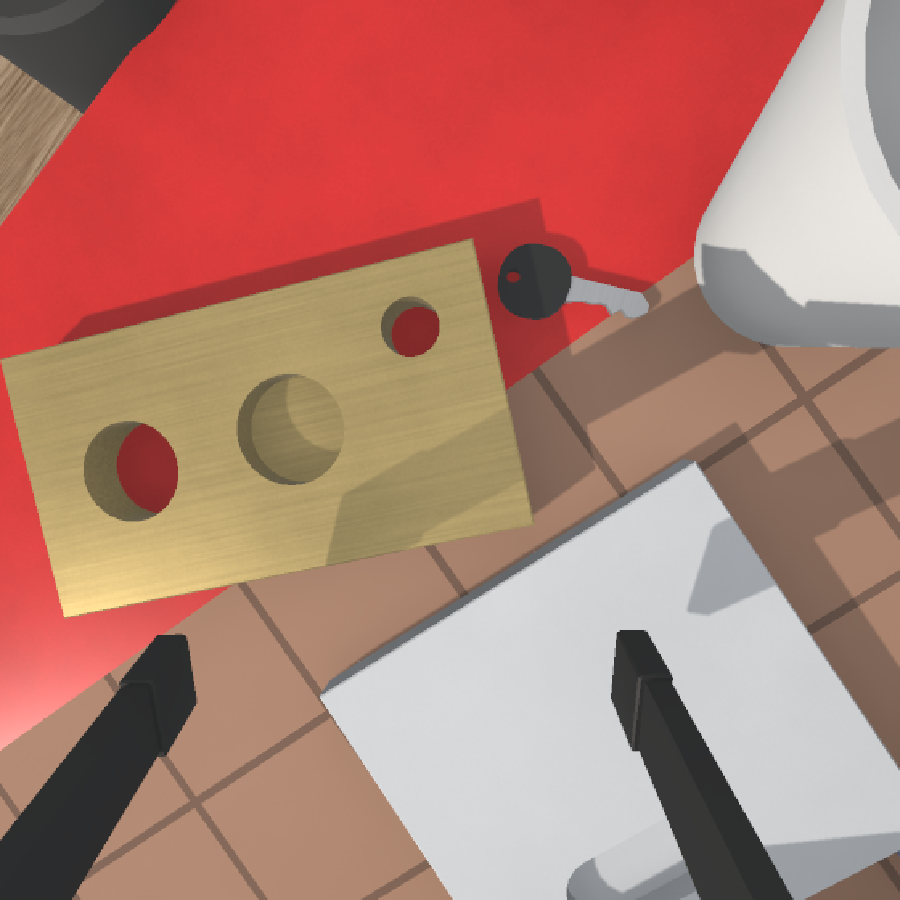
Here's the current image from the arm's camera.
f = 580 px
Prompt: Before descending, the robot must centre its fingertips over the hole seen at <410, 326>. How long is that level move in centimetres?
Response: 8.8

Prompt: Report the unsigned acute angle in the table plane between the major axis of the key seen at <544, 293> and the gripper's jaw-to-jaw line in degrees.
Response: 15

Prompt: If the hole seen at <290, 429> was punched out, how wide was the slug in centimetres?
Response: 3.2

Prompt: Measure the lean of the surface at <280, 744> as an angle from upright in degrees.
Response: 90

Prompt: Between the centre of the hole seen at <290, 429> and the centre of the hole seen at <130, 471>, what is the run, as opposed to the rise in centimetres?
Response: 5.1

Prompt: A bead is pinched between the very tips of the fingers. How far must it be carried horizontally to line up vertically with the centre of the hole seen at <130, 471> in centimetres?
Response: 9.8

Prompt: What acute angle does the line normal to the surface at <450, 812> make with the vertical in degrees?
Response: 0

